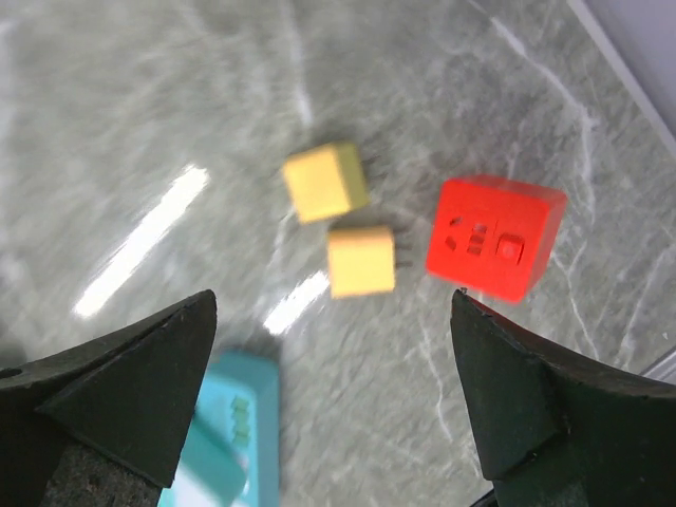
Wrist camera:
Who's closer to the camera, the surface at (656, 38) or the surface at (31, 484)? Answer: The closer one is the surface at (31, 484).
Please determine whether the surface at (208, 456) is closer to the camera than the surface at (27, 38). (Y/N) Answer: N
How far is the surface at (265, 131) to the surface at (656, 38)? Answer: 0.255 m
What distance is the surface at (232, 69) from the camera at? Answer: Looks like 0.246 m.
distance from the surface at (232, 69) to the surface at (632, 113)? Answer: 0.265 m or so.
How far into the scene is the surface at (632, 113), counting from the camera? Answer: Roughly 0.280 m.
